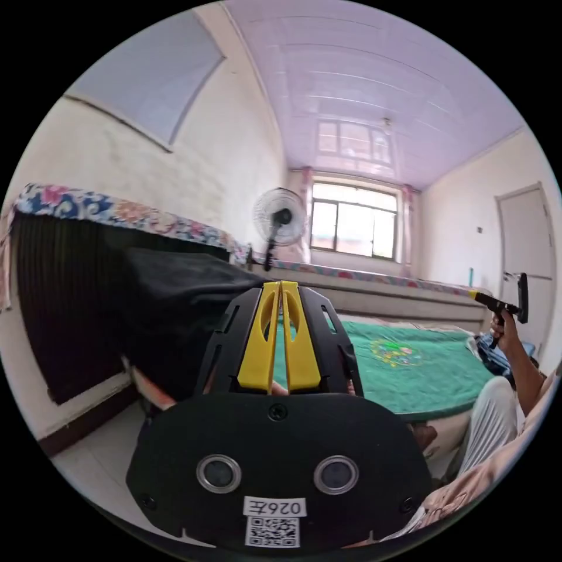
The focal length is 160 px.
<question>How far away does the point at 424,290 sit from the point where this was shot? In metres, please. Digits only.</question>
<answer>2.13</answer>
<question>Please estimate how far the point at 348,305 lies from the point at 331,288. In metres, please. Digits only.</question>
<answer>0.38</answer>
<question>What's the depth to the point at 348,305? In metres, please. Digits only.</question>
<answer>2.34</answer>
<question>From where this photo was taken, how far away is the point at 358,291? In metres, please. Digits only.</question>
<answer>2.28</answer>
